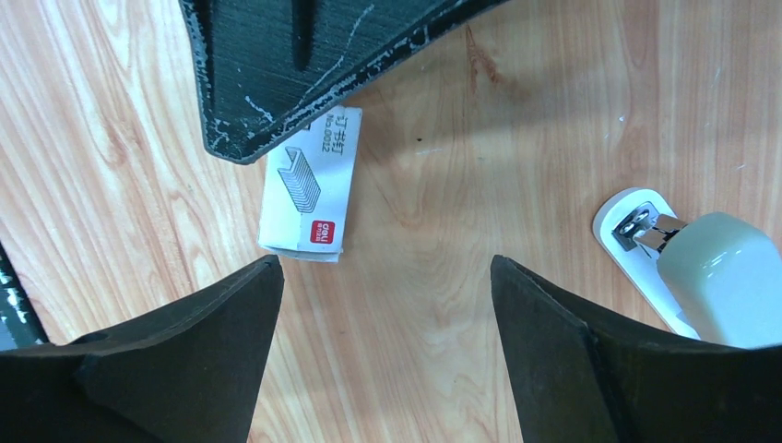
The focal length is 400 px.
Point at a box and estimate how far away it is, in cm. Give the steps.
Location: (309, 189)
Endpoints: (266, 175), (350, 186)
Apparent size = sqrt((350 - 266)^2 + (186 - 175)^2) = 85 px
Physical size: about 3.0 cm
Distance = focal length * physical size / apparent size = 400 * 3.0 / 85 = 14.1 cm
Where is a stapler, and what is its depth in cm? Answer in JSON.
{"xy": [701, 278], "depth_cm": 12.0}
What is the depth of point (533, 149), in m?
0.161
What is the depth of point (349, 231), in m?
0.166
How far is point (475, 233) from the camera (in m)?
0.170
